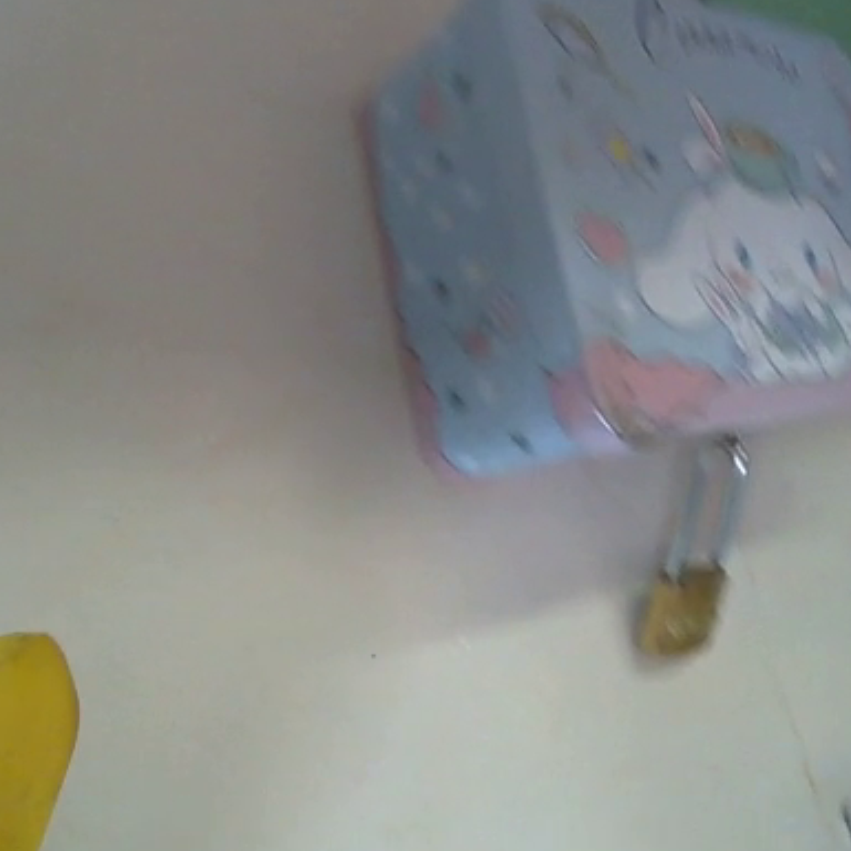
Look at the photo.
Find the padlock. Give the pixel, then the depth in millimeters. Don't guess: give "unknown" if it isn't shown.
column 679, row 608, 272mm
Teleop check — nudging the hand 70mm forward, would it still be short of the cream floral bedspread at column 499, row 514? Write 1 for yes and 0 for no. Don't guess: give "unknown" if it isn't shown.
unknown
